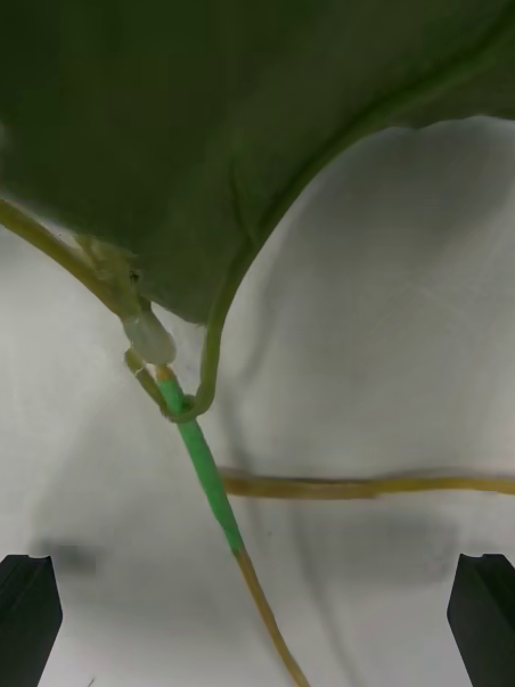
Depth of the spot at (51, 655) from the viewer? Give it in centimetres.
12.3 centimetres
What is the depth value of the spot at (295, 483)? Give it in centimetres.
10.2 centimetres
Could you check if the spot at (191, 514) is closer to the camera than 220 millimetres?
Yes
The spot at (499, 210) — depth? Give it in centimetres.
8.1 centimetres
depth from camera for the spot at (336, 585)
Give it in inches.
4.5 inches
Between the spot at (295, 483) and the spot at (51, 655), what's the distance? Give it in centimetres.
8.9 centimetres
